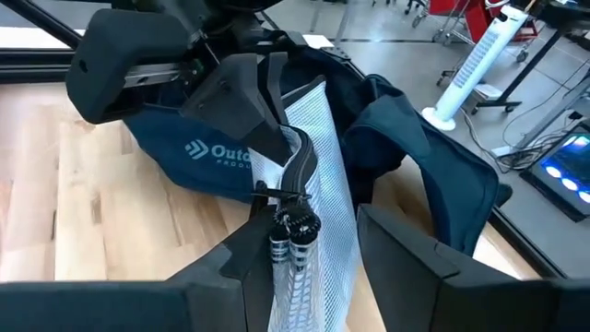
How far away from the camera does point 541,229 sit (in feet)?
6.582

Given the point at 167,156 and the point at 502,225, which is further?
the point at 502,225

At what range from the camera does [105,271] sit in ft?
1.025

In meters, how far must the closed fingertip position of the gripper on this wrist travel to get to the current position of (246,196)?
0.270

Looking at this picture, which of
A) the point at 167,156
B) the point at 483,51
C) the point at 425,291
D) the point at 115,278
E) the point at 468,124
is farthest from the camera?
the point at 468,124

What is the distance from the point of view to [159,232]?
1.163 ft

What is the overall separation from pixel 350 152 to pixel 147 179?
27.2cm

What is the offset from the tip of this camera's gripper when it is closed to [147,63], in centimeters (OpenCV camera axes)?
(-8.0, -6.8, 3.4)

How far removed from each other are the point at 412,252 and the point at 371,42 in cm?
388.5

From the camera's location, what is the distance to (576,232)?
2049 mm

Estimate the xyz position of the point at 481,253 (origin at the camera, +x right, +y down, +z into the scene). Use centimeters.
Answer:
(28.2, 12.9, 44.5)

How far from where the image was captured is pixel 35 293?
3.4 centimetres

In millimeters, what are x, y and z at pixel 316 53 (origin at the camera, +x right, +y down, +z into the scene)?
(44, -209, 557)

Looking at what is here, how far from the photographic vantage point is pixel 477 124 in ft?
9.187

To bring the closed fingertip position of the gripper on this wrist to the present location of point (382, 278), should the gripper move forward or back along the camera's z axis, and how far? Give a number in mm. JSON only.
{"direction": "back", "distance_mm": 25}

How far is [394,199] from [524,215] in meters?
2.164

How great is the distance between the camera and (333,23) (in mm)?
3537

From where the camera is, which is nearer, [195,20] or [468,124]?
[195,20]

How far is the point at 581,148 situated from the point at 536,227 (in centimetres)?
67.9

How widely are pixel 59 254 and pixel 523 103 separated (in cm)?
408.0

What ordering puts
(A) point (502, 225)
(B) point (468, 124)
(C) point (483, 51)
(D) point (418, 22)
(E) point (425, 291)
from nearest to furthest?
(E) point (425, 291) < (A) point (502, 225) < (C) point (483, 51) < (B) point (468, 124) < (D) point (418, 22)

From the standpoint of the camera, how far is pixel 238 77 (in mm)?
181

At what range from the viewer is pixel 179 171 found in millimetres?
377

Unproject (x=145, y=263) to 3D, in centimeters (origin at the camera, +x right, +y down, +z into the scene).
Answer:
(-16.2, 10.6, 32.7)

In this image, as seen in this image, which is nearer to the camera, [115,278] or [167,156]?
[115,278]

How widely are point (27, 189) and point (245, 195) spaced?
0.849 feet

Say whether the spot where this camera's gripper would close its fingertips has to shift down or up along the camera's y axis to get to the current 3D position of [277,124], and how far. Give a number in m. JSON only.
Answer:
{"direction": "up", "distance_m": 0.047}
